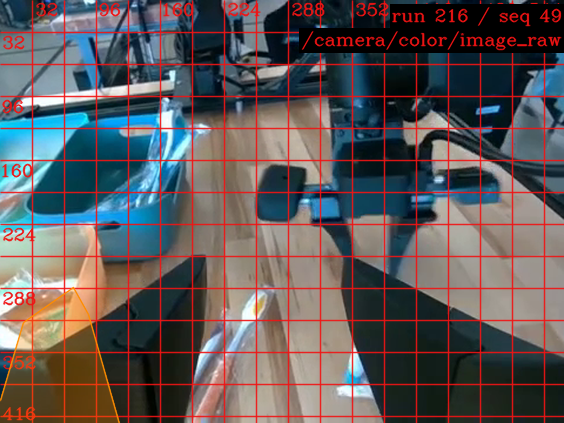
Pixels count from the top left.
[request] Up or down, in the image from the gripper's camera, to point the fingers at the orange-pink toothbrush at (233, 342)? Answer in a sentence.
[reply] Per the wrist feed, pointing the jaws at the orange-pink toothbrush at (233, 342) needs a move down.
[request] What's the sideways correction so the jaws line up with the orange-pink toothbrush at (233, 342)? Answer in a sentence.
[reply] Taken left-right from the claw, the orange-pink toothbrush at (233, 342) is located 1.7 cm to the left.
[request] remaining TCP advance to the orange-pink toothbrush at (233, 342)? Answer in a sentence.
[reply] Looking down the gripper's axis, the fingertips are behind the orange-pink toothbrush at (233, 342) by 16.7 cm.
